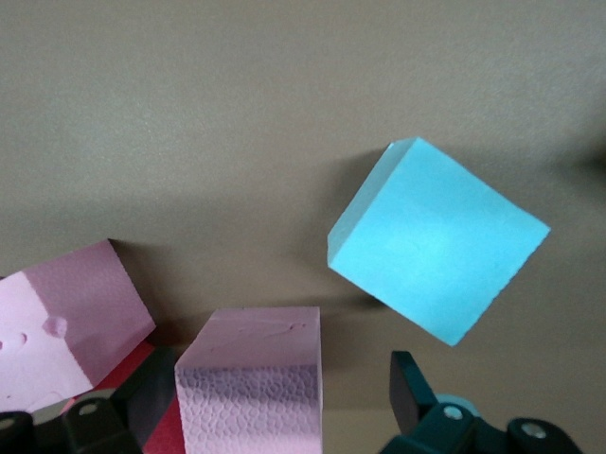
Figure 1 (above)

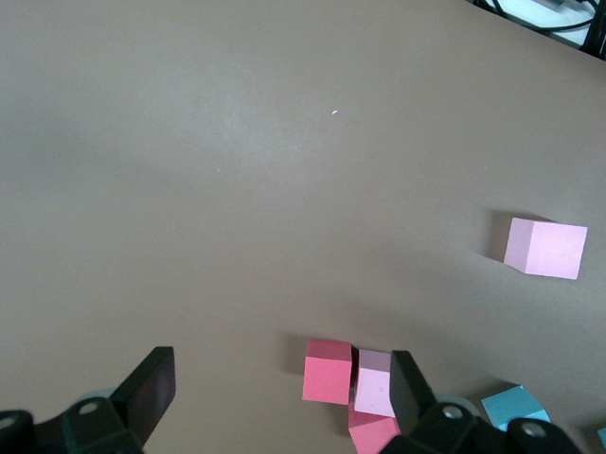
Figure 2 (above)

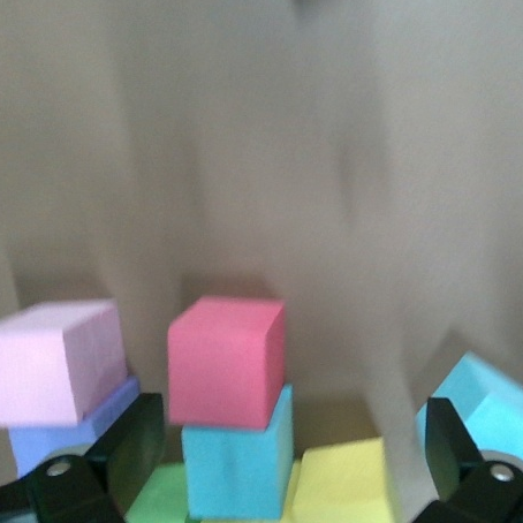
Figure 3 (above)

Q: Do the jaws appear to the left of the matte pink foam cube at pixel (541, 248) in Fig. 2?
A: yes
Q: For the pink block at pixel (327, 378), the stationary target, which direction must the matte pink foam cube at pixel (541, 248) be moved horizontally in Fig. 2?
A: left
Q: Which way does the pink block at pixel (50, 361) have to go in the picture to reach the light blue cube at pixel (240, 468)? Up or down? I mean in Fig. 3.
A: down
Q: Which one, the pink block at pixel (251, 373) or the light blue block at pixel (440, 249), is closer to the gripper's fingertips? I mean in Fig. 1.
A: the pink block
